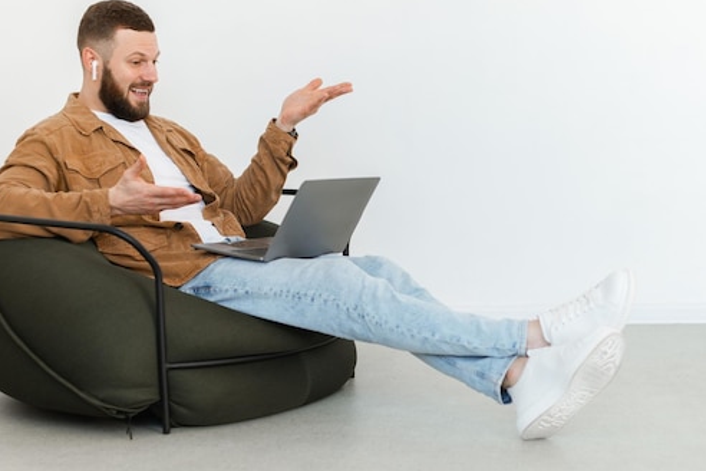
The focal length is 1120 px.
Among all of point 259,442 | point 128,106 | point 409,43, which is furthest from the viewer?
point 409,43

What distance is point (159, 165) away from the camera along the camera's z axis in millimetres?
3610

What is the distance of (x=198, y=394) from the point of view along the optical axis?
3.11 m

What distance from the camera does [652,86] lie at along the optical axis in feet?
16.5

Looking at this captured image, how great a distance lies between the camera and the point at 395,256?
17.0 ft

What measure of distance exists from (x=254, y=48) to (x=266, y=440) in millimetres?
2498

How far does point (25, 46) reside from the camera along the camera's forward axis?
5180 millimetres

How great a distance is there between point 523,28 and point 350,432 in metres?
2.57

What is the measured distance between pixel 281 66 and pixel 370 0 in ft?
1.64

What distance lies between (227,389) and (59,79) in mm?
2530

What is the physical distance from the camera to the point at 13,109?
5.21 metres

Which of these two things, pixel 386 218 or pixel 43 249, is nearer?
pixel 43 249

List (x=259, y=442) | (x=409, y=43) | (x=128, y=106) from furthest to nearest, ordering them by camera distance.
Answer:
(x=409, y=43) → (x=128, y=106) → (x=259, y=442)

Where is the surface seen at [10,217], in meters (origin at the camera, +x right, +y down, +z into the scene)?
(-0.92, -0.05, 3.04)

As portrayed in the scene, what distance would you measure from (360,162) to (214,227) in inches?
62.0

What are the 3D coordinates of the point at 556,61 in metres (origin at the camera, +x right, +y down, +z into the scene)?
(0.92, -0.79, 5.04)

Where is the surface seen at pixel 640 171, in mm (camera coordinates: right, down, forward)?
(1302, -289, 5061)

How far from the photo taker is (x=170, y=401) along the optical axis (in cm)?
310

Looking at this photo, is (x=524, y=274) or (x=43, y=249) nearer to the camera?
(x=43, y=249)

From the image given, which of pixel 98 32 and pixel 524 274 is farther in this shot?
pixel 524 274

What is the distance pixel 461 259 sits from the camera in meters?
5.17

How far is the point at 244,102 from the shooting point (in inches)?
202

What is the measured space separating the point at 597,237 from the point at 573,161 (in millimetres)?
366
